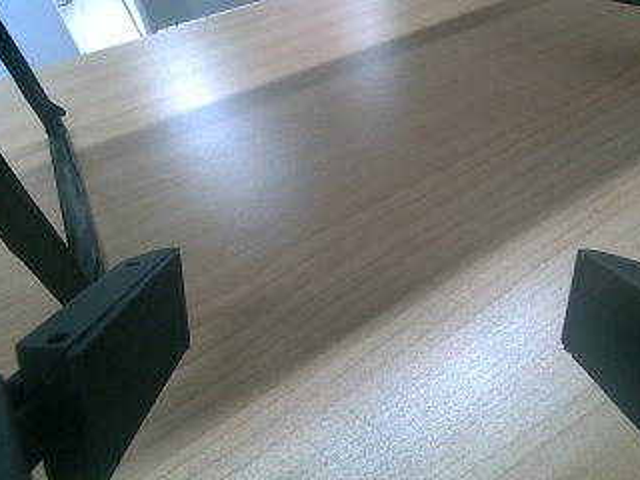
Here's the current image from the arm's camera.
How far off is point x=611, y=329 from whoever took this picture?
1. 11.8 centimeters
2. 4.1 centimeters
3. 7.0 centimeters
3
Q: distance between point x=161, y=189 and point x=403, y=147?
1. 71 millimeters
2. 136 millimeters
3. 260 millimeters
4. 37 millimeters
2
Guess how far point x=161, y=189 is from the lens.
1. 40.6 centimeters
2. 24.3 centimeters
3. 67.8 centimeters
2
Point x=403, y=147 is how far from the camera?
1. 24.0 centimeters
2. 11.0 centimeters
1
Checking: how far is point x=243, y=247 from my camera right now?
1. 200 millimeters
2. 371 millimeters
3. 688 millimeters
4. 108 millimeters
1
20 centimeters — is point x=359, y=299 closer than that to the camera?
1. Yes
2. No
1
